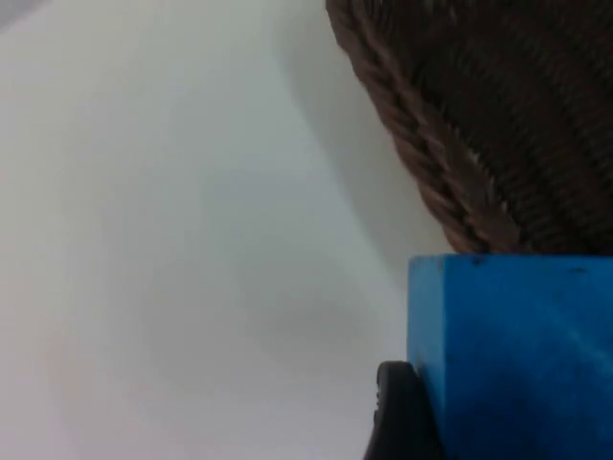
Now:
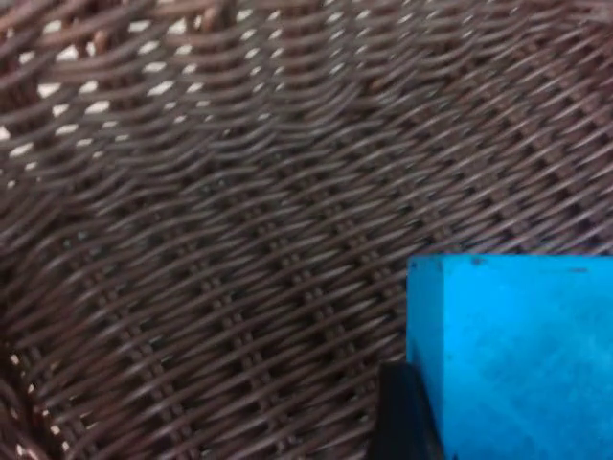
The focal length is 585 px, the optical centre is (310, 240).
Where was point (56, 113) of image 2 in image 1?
out of view
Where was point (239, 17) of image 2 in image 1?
out of view
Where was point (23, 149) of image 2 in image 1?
out of view
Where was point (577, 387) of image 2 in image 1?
moved
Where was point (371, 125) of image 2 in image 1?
out of view
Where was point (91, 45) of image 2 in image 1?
out of view
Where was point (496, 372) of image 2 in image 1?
moved
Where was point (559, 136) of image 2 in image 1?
out of view
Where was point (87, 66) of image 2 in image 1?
out of view
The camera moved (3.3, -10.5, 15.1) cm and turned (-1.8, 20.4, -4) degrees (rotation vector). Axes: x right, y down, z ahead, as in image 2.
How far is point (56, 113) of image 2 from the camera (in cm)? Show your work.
In image 1: out of view, so can't triangulate
Estimated depth: about 13.2 cm
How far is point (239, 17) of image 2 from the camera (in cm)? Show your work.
In image 1: out of view, so can't triangulate
Estimated depth: about 13.5 cm
